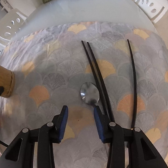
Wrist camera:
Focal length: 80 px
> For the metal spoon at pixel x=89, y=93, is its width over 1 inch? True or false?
True.
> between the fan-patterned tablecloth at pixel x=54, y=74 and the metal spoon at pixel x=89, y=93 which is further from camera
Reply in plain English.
The fan-patterned tablecloth, by depth.
